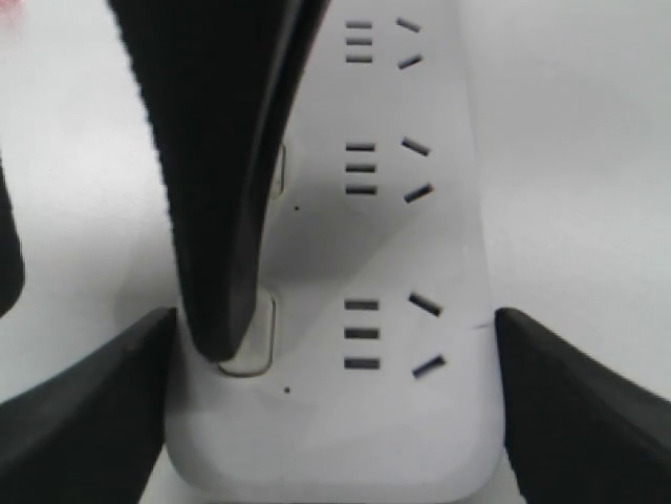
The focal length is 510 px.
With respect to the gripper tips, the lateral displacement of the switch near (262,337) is 0.7 inches to the left.
